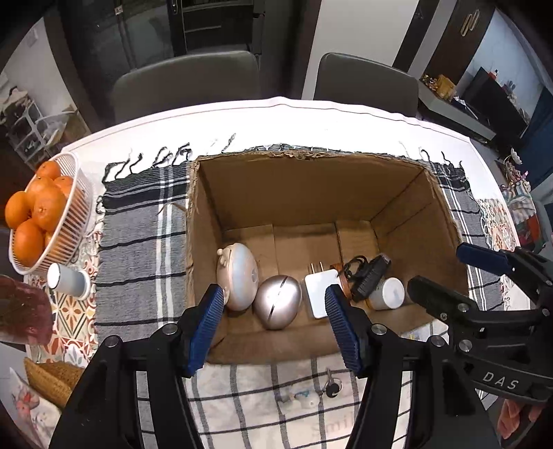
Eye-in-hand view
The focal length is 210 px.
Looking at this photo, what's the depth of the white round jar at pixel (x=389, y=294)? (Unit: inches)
Around 8.9 inches.
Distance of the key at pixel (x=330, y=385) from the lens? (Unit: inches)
Depth: 8.7 inches.
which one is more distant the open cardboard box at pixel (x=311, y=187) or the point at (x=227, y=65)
The point at (x=227, y=65) is the farther one.
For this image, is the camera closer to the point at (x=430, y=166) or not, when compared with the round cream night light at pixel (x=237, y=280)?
no
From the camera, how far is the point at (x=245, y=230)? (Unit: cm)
The camera is 28.0 centimeters from the point at (x=245, y=230).
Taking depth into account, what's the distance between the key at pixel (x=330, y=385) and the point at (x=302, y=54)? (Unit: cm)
~143.4 centimeters
